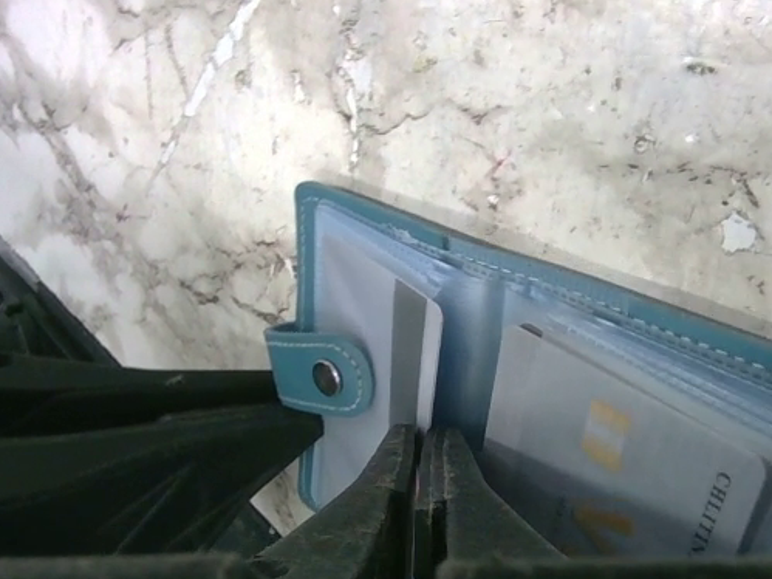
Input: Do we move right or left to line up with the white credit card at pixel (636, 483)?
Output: right
